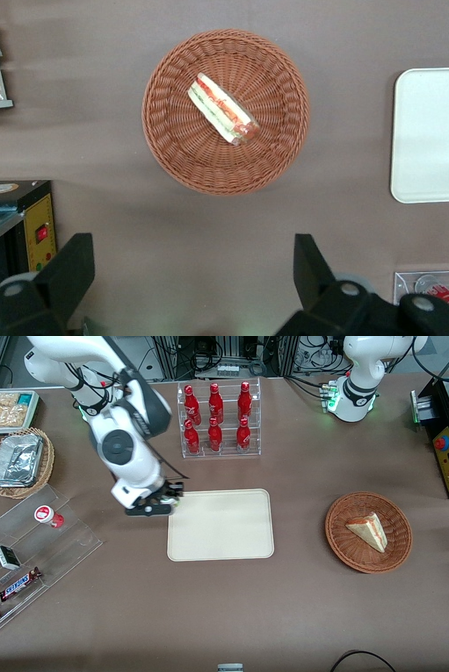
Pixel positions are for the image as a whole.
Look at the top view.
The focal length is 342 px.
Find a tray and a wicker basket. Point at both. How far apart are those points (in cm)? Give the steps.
Tray: at (448, 135), depth ~ 63.3 cm
Wicker basket: at (280, 82), depth ~ 58.5 cm
Offset across the image ~ 33.5 cm
Depth offset = 63.3 - 58.5 = 4.8 cm
Total distance = sqrt(offset across the image**2 + depth offset**2) = sqrt(33.5**2 + 4.8**2) = 33.8 cm
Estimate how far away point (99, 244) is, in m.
0.672
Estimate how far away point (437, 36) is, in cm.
60.5
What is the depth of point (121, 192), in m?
0.645
